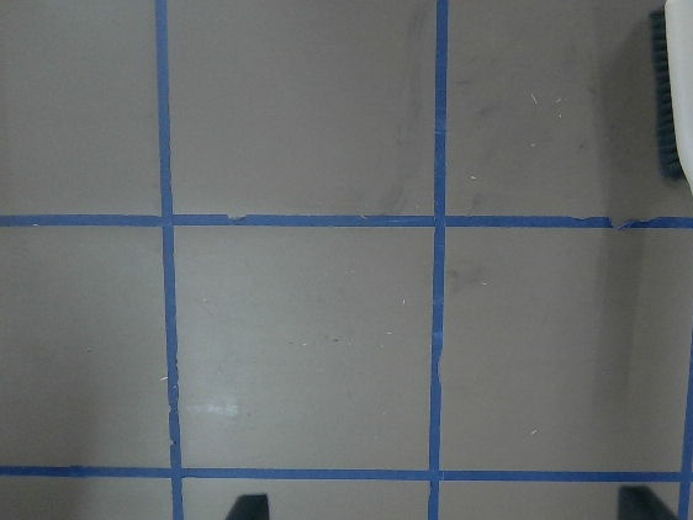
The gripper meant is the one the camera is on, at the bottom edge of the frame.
1. Should the hand be moved left or right to match up with the brush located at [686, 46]?
Right, no doubt.
2. What depth would a depth sensor at the camera report for the brush? Give it in millimeters.
Close to 441mm.
